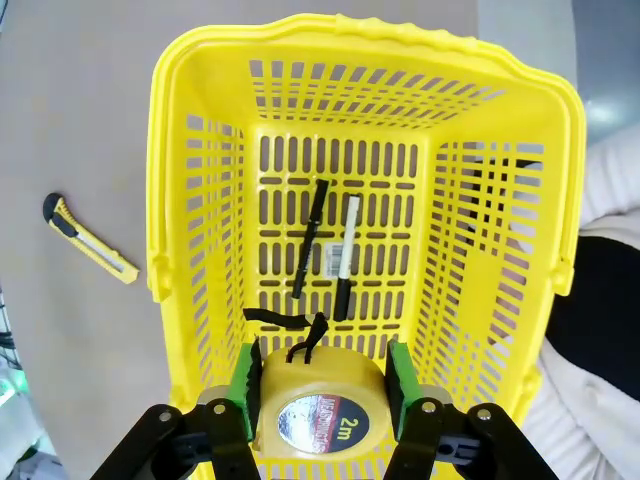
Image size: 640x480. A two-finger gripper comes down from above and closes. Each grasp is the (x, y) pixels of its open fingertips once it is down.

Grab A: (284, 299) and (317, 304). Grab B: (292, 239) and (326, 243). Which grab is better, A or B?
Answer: B

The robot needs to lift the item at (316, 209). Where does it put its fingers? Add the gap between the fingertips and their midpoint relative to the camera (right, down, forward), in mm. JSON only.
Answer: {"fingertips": [[293, 233], [325, 241]], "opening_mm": 35, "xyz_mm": [-11, -10, 370]}

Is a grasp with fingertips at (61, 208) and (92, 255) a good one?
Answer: No

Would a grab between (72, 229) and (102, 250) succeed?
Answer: No

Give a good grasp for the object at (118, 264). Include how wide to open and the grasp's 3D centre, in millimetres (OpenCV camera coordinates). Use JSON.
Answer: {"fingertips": [[78, 254], [96, 224]], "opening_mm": 46, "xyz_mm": [-259, -8, 346]}

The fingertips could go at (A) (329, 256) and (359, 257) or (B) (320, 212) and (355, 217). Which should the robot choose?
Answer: A

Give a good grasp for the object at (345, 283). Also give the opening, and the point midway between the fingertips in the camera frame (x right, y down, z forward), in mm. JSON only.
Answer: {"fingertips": [[328, 258], [362, 261]], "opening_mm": 36, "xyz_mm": [27, 13, 380]}

